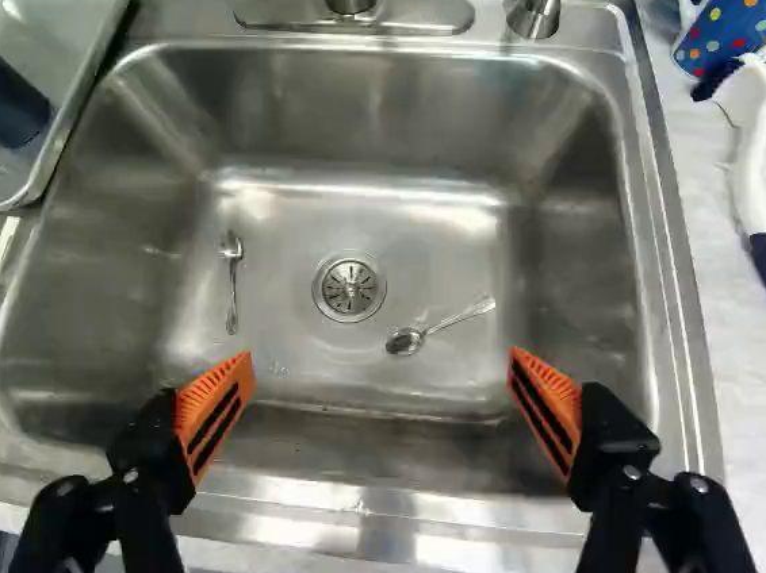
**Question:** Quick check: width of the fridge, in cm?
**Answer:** Not visible

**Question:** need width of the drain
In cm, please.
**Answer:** 10.8cm

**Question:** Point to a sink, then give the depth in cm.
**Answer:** (108, 256), 36.3cm

